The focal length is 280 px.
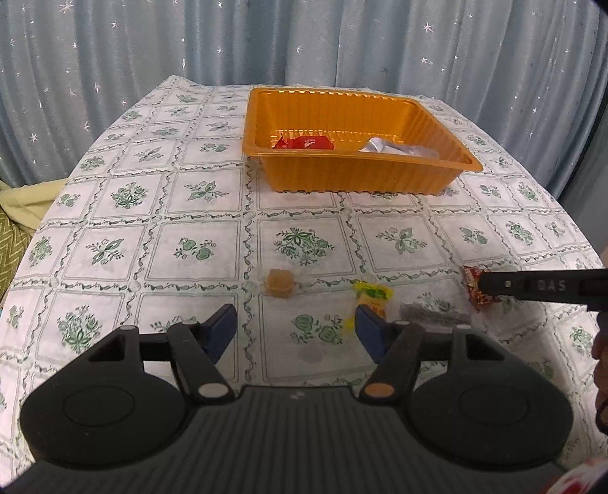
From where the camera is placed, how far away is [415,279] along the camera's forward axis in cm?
24.2

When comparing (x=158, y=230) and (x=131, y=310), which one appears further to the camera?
(x=158, y=230)

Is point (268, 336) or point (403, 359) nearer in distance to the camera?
point (403, 359)

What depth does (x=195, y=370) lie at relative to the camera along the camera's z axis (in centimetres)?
6.7

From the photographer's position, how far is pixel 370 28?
588mm

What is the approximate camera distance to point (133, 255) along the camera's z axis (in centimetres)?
23.9

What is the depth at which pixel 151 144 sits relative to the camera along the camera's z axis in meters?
0.376

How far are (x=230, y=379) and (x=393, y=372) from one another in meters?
0.141

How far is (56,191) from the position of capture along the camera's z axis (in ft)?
2.039

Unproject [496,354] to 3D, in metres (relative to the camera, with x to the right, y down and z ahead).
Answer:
(0.062, 0.035, 0.067)

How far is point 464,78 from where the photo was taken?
705mm

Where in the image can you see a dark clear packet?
(433, 315)

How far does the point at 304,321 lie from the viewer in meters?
0.209

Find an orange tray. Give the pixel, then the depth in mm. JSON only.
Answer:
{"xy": [341, 179], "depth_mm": 297}

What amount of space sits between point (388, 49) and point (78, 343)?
0.890 m

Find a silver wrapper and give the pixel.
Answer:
(398,149)

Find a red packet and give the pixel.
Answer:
[304, 144]

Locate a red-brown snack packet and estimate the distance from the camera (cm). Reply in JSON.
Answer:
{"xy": [475, 290], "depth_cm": 22.7}

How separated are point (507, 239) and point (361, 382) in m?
0.266

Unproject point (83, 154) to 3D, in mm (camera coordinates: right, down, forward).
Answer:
(-667, -268, 673)

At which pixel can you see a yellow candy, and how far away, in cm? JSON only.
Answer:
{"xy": [374, 297], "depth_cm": 21.5}

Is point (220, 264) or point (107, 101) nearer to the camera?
point (220, 264)

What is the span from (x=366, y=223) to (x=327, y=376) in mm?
163
